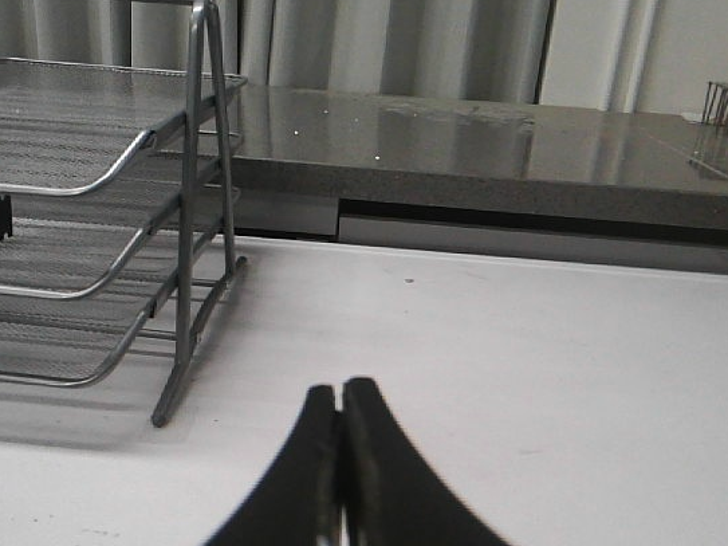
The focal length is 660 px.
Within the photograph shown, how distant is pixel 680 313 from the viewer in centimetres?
66.4

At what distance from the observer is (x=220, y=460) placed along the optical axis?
410 millimetres

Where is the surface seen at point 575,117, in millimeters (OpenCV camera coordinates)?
(362, -267, 1146)

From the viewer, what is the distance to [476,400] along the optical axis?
0.50m

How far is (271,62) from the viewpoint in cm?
125.2

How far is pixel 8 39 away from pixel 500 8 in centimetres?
95.8

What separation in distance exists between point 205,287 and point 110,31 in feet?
2.81

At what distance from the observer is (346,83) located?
4.242ft

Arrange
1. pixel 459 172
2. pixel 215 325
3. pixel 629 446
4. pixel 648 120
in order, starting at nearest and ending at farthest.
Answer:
pixel 629 446 → pixel 215 325 → pixel 459 172 → pixel 648 120

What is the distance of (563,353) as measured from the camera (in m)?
0.57

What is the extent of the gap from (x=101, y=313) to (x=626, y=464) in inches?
16.26

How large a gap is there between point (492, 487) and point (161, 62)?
1.14 meters

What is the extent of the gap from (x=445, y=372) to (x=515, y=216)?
0.29 metres

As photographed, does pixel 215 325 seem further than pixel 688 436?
Yes

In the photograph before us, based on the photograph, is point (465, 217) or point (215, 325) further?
point (465, 217)

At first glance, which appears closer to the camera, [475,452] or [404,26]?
[475,452]

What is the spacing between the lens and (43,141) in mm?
478

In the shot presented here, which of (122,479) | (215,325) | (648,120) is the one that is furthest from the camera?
(648,120)

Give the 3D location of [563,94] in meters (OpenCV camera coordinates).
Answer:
(0.368, -0.330, 1.234)

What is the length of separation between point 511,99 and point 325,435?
48.73 inches

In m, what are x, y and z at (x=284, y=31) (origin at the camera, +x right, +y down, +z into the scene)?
(-0.148, -0.450, 1.217)

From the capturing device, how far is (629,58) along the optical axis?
3.925 ft

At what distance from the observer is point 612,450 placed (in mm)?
455
